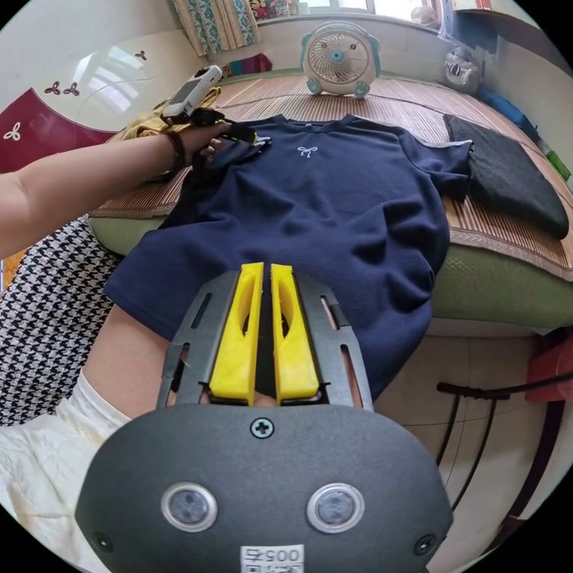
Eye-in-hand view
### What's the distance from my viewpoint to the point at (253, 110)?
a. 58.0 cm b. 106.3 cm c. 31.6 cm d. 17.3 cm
a

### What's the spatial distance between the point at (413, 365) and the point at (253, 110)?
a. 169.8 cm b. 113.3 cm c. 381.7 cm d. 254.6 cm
b

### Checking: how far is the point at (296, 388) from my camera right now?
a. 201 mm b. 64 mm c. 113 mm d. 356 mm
b

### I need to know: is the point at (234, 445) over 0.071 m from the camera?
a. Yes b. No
b

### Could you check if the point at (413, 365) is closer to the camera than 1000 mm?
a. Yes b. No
a

